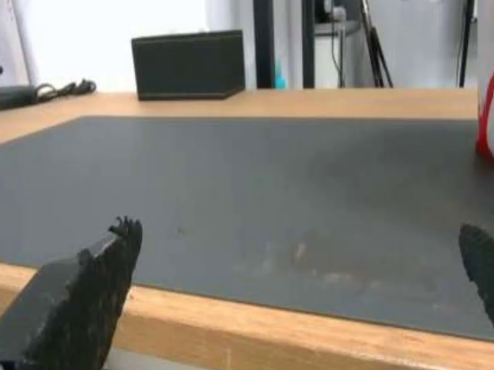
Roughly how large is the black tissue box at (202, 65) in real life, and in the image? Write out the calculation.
Real size ≈ 22.4 cm
Opposite edges: (135, 70), (243, 63)
Size in the image = √((243 − 135)² + (70 − 63)²) = 108 px
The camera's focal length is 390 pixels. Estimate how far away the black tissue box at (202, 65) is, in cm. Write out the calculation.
Depth = focal length × real size / size in the image = 390 × 22.4 / 108 = 80.9 cm
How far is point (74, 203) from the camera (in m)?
0.364
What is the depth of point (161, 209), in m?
0.340
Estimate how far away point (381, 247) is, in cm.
26.4
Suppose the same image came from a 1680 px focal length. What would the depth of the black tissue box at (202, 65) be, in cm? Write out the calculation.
Depth = focal length × real size / size in the image = 1680 × 22.4 / 108 = 348.4 cm
